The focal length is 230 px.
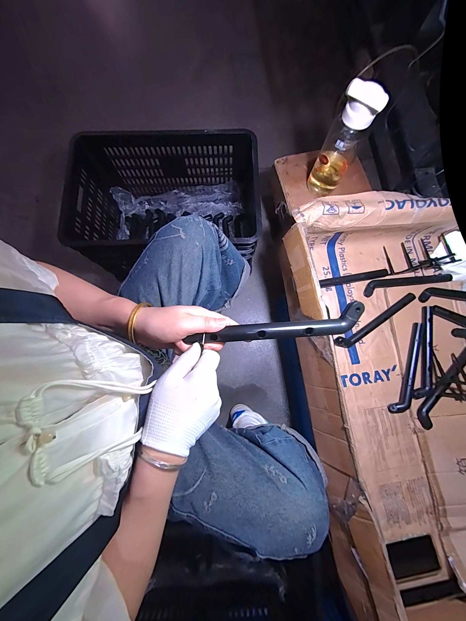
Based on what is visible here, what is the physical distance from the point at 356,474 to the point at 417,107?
1.180 m

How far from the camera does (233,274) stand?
625mm

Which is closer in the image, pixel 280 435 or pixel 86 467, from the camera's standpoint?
pixel 86 467

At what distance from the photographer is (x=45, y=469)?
174 millimetres

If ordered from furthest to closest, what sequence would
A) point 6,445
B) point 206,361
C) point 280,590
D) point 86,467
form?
point 280,590
point 206,361
point 86,467
point 6,445

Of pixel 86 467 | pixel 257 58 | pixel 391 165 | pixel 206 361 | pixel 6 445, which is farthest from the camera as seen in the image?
pixel 257 58

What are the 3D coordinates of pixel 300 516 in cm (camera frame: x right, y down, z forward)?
(10.1, 30.9, 34.3)

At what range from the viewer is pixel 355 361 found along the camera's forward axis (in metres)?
0.624

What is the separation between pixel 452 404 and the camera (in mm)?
591

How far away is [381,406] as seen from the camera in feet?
1.975

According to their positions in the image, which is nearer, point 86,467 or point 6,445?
point 6,445

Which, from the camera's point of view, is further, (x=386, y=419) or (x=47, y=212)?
(x=47, y=212)

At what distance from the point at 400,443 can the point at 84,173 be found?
1161 mm

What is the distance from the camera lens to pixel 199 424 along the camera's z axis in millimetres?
270

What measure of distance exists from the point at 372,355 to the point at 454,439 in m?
0.269

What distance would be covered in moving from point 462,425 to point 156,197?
3.871 feet

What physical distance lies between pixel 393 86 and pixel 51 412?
135.7cm

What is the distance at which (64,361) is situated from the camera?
0.636 feet

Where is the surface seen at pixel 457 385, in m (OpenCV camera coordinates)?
(0.563, 0.189, 0.575)

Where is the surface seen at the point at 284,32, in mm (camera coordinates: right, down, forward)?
(245, -1331, 1093)

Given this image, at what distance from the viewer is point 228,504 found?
14.51 inches

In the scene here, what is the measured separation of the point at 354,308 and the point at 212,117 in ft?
4.800

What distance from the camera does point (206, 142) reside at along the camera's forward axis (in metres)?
0.690
